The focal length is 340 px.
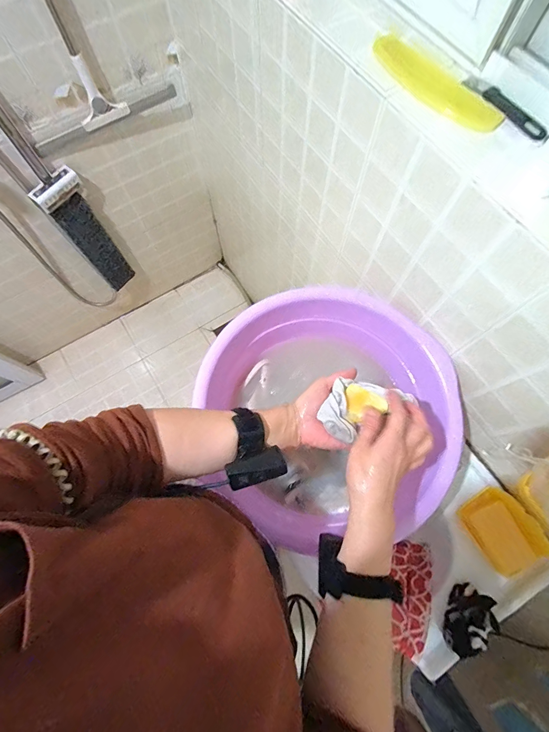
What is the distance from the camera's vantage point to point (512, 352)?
0.462 meters

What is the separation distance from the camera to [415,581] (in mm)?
634

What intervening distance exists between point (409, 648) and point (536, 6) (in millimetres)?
905

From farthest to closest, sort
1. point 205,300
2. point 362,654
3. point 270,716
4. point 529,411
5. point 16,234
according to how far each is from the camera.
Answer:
point 205,300 > point 16,234 > point 529,411 > point 362,654 > point 270,716

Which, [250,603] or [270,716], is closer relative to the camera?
[270,716]

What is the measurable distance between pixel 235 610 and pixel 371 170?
0.575 m

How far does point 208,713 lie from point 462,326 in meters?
0.528

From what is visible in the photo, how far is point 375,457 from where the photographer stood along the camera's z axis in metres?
0.396

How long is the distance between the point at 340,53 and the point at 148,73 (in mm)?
625

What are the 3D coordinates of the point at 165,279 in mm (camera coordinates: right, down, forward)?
(-471, -373, 1468)

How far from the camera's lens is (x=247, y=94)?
2.199 ft

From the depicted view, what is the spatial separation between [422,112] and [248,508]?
0.602m

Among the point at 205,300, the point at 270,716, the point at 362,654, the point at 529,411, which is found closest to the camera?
the point at 270,716

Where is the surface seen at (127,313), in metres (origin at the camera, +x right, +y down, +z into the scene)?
(-0.650, -0.234, 1.502)

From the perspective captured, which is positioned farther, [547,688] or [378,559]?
[547,688]

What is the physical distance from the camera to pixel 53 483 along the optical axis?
0.266 metres

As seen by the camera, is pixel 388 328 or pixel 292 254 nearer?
pixel 388 328

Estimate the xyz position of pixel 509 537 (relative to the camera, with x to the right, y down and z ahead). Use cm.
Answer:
(41.6, 30.5, 60.1)

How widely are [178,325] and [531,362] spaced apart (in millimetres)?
1323

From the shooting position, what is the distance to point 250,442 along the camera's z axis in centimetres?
42.4

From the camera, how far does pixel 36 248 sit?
104.5cm

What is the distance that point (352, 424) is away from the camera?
1.512 ft

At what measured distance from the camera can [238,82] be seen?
0.683 meters
